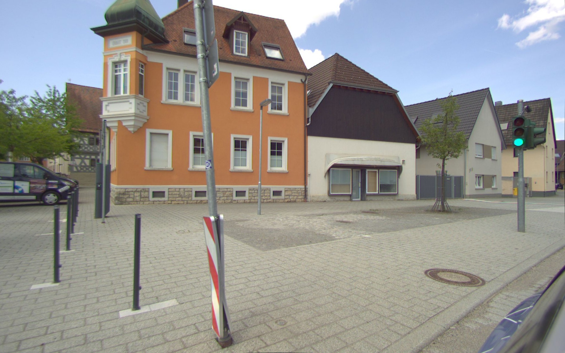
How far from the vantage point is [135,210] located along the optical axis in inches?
473

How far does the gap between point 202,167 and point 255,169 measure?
9.78ft

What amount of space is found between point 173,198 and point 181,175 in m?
1.19

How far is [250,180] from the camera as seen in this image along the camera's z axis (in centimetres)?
1666

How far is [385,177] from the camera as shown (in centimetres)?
1984

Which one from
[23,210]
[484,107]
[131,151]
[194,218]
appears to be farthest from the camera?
[484,107]

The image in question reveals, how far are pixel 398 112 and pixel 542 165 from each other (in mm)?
20996

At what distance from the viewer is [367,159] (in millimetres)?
18553

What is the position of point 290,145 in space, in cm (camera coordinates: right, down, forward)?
(69, -159, 1756)

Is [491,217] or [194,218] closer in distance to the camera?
[194,218]

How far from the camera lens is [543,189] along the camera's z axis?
97.5ft

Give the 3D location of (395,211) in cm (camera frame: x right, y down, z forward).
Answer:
(485, 155, 1214)

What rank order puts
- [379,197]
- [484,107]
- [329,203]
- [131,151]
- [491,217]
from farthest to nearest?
[484,107] > [379,197] > [329,203] > [131,151] > [491,217]

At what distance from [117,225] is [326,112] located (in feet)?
44.8

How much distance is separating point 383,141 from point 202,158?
12228mm

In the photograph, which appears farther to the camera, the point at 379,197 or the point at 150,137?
the point at 379,197

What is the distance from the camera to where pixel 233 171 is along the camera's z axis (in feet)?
53.5

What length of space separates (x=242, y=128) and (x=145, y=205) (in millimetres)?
6392

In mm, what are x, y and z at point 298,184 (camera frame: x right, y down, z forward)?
(1187, 668, 17714)

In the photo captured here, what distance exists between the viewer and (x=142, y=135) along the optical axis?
48.2 ft

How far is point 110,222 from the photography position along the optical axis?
29.1 feet

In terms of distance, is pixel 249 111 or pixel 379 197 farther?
pixel 379 197

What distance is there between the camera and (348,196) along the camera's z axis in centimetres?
1893
